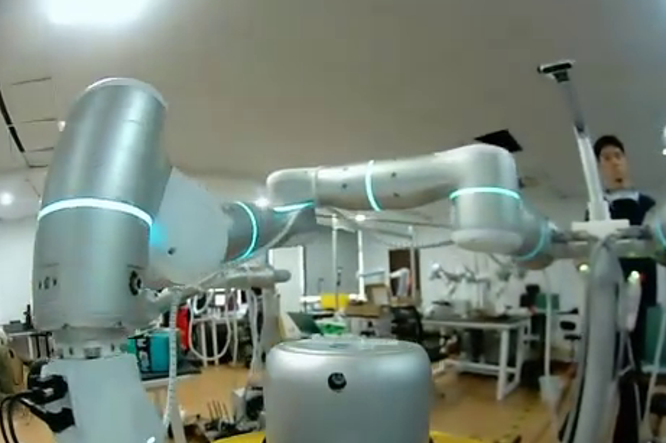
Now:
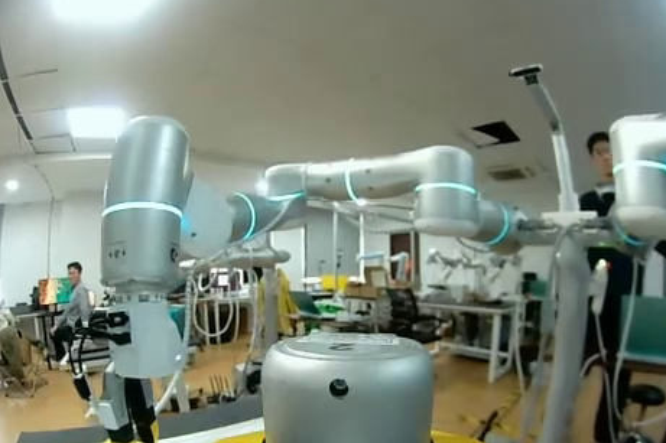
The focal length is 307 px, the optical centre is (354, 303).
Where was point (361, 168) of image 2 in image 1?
[385, 171]
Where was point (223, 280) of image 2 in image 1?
[220, 300]
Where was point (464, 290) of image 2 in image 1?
[467, 305]
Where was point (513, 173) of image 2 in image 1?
hidden
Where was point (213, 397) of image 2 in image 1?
[211, 424]
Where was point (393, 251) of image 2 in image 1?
[393, 268]
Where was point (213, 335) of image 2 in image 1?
[210, 358]
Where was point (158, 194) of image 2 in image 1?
[115, 186]
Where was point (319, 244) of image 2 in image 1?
[318, 262]
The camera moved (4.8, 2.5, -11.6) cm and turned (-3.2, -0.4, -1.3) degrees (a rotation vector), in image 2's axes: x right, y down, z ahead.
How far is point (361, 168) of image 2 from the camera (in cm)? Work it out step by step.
Same point in image 1: (385, 171)
Lens distortion: too large to triangulate
Depth by eye ≈ 60.9 cm
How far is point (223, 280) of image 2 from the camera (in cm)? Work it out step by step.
Same point in image 1: (220, 300)
Lens distortion: too large to triangulate
Depth by eye ≈ 463.3 cm
